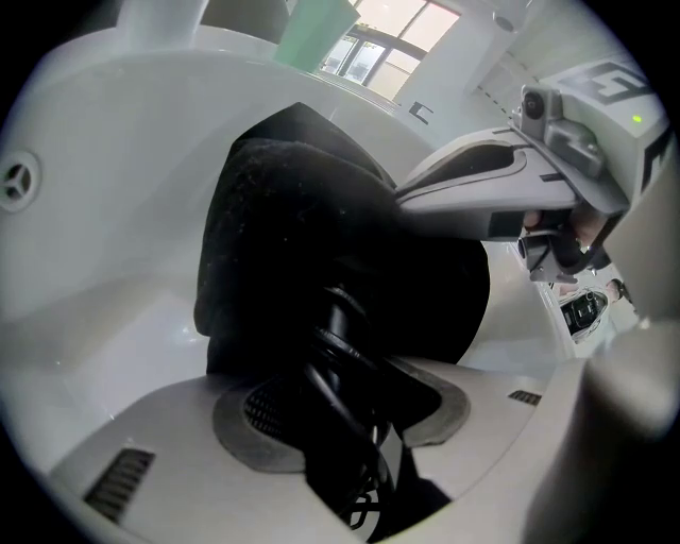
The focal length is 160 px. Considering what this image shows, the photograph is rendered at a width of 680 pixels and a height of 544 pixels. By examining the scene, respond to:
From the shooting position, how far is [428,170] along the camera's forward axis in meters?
0.080

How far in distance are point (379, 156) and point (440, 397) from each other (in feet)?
0.760

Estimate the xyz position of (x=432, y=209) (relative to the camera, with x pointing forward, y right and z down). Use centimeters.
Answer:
(7.1, 5.0, -3.3)

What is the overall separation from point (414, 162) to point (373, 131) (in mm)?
63

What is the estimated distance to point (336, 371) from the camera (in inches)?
3.32

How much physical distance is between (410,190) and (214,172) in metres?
0.148

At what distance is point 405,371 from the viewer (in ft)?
0.236

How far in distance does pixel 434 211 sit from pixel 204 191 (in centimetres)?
16.5

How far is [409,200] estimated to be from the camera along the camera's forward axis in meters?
0.083

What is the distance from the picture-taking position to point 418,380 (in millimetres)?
63

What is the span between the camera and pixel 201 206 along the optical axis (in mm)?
106

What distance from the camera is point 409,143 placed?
148 mm

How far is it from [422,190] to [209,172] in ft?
0.505

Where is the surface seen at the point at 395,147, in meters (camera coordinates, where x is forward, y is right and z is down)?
(0.156, 0.072, -0.153)

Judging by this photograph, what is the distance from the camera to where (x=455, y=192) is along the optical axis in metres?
0.062

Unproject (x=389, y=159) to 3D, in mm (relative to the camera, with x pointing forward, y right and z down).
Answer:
(168, 66, -141)

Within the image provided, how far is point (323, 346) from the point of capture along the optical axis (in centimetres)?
8.8
